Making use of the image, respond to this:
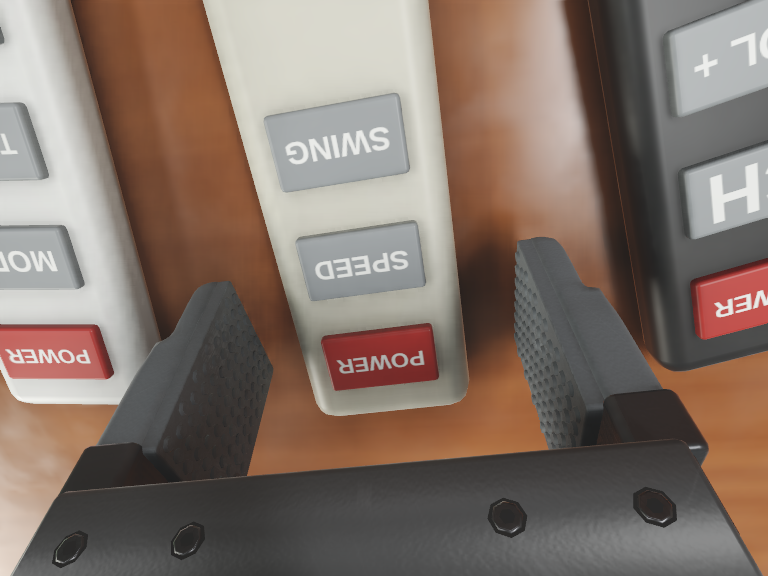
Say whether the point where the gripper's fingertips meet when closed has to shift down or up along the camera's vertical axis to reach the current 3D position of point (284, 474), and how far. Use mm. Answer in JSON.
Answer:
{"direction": "down", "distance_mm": 21}

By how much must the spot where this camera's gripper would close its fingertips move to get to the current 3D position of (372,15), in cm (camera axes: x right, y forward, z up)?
(-0.2, -3.5, 6.5)

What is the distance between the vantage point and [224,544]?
0.198 ft

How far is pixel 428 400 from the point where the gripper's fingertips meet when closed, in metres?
0.032

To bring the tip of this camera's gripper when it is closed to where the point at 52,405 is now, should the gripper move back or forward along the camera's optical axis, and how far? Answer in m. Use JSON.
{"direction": "forward", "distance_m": 0.037}

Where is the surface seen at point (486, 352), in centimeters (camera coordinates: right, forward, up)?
(3.4, 15.0, -2.2)

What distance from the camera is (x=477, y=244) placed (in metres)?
0.134

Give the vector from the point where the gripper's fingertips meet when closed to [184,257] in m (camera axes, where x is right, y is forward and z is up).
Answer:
(-0.062, 0.010, 0.017)

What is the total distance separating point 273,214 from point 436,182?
42mm

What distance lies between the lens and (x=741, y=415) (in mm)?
156

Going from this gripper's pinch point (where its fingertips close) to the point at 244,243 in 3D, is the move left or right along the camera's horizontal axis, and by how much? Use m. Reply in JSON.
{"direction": "left", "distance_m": 0.042}

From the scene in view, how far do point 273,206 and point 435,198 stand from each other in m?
0.041

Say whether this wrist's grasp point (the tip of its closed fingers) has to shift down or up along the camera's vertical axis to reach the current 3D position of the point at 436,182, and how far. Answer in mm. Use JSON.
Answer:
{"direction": "up", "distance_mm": 33}

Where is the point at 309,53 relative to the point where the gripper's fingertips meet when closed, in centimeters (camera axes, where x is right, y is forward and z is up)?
(-1.6, -3.2, 5.9)

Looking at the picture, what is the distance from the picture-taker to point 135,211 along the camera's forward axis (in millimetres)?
135

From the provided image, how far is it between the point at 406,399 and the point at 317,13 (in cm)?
10.4

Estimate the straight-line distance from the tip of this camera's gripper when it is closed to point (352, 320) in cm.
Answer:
0.9

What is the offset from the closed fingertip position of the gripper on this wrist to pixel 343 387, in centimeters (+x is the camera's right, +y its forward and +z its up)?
(-1.1, 0.2, -2.2)

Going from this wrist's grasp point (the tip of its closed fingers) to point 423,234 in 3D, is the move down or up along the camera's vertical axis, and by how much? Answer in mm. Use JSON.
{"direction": "up", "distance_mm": 21}

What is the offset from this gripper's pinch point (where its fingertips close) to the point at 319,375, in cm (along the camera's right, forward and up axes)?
(-1.9, 0.4, -1.9)
